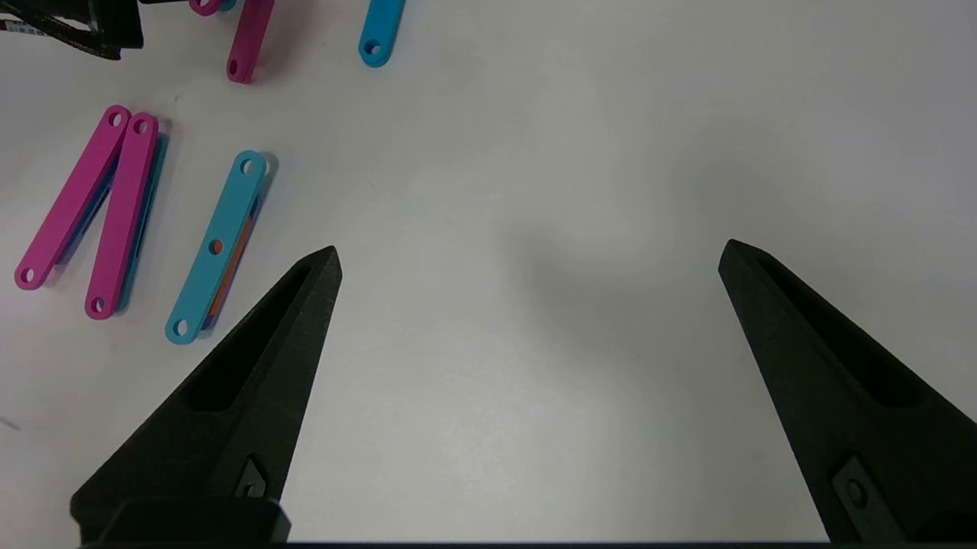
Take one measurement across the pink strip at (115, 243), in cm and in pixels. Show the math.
True size: about 12.9 cm
Endpoints: (98, 319), (146, 114)
Size in pixels = sqrt((146 - 98)^2 + (319 - 114)^2) = 211 px
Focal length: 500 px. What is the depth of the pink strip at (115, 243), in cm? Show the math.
Depth = focal length * true size / size in pixels = 500 * 12.9 / 211 = 30.6 cm
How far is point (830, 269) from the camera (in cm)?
23.5
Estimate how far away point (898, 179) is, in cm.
23.5
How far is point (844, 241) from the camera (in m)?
0.24
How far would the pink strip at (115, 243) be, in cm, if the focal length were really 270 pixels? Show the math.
Depth = focal length * true size / size in pixels = 270 * 12.9 / 211 = 16.5 cm
